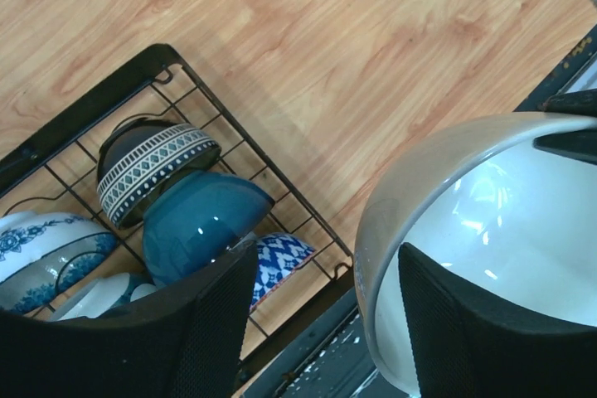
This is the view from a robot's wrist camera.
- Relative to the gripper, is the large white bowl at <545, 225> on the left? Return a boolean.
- False
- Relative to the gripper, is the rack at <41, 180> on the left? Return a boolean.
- True
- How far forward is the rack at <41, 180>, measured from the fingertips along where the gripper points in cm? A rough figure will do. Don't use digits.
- Fifteen centimetres.
